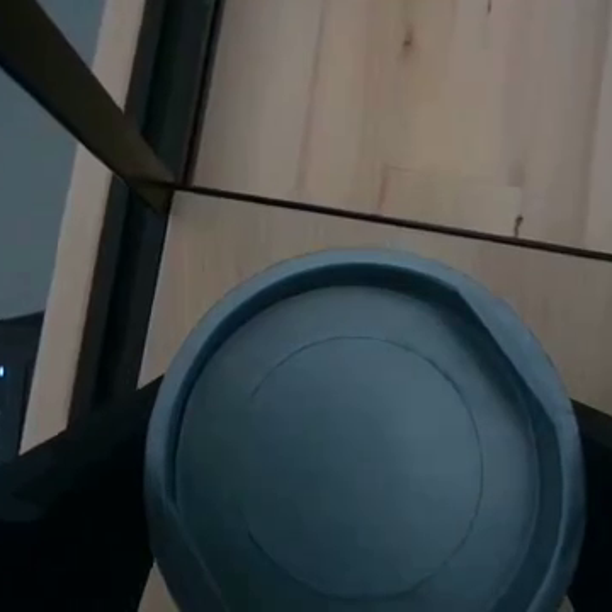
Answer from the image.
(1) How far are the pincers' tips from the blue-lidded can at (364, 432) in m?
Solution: ~0.025 metres.
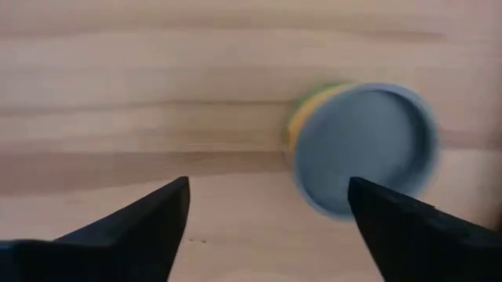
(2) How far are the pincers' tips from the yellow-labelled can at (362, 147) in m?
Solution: ~0.060 metres.
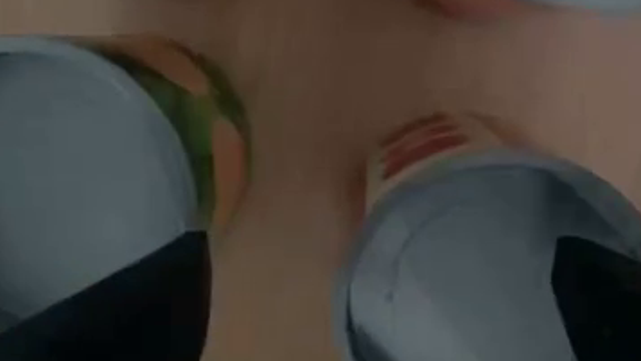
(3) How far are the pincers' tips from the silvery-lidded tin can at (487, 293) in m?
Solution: ~0.022 metres.
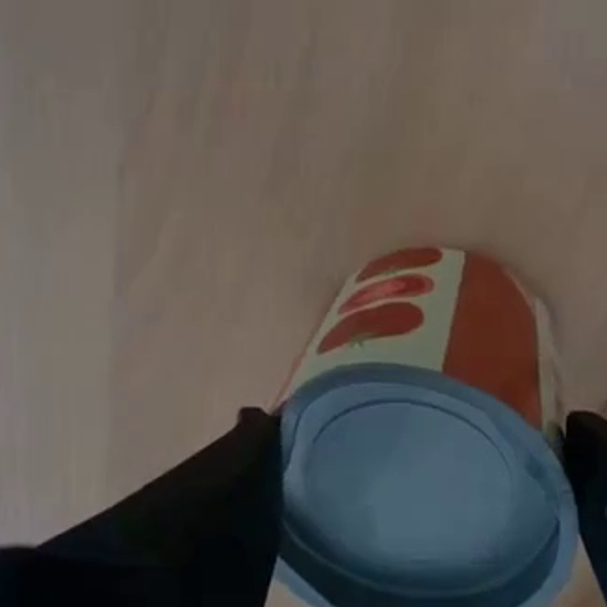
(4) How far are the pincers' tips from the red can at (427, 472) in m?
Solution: ~0.005 metres.
